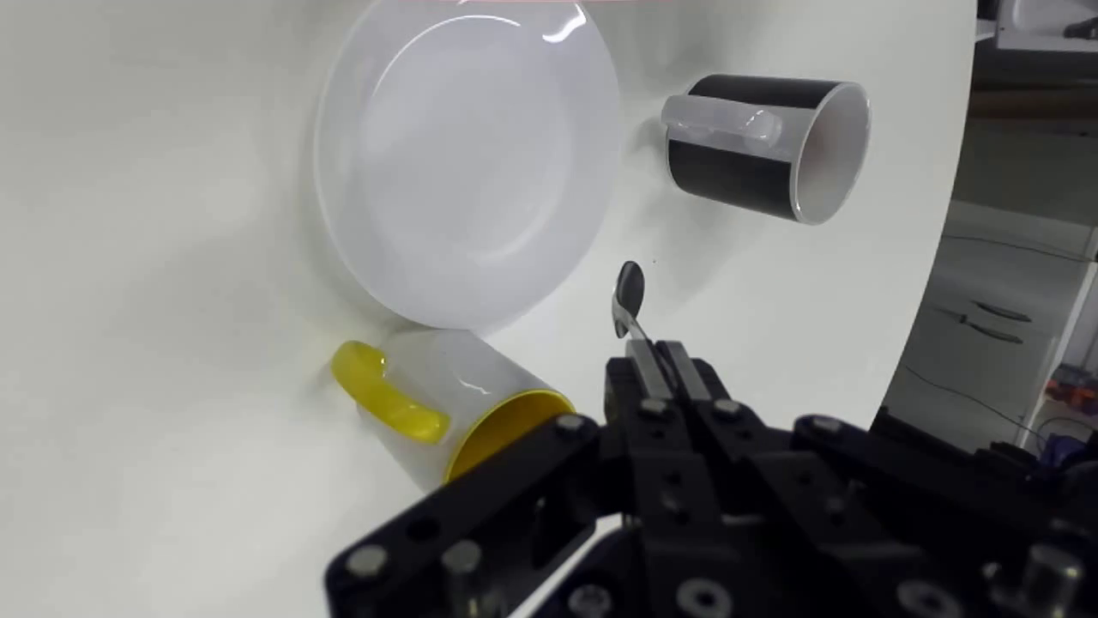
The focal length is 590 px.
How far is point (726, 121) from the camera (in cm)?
36.1
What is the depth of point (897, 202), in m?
0.71
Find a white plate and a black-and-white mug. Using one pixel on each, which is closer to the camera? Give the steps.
White plate: pixel (467, 136), depth: about 30.9 cm
Black-and-white mug: pixel (738, 177), depth: about 37.7 cm
Comparison: 30.9 < 37.7
Answer: white plate
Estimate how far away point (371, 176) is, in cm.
28.2
